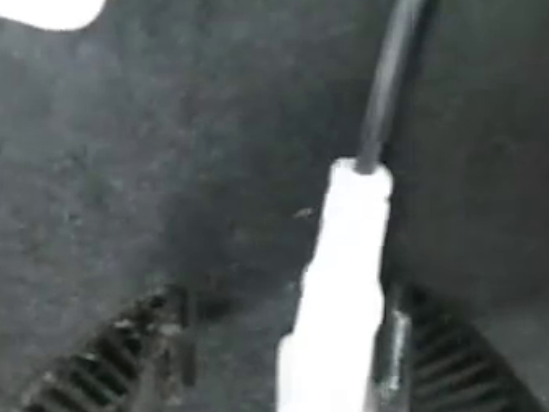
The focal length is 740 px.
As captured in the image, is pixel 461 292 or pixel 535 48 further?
pixel 461 292

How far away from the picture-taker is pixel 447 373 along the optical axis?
0.104 m

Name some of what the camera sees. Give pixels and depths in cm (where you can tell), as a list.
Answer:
- black cord (411,25)
- small white plug (336,302): 10.5 cm

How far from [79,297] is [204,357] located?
0.94 inches

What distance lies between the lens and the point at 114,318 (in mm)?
117

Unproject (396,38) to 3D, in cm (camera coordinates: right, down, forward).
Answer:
(1.6, -2.1, 9.5)

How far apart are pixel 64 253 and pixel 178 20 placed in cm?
4.2

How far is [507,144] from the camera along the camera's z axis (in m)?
0.106

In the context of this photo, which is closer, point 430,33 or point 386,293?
point 430,33

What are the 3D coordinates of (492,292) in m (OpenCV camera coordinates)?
(0.035, 0.014, 0.120)

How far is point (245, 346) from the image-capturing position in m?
0.125

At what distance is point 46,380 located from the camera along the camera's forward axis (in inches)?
4.01

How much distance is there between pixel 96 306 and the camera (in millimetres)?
121

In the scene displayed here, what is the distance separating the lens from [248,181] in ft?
0.356

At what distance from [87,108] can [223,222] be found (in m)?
0.026

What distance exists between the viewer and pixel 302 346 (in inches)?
4.21

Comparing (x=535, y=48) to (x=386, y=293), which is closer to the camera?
(x=535, y=48)

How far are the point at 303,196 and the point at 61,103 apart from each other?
37 millimetres
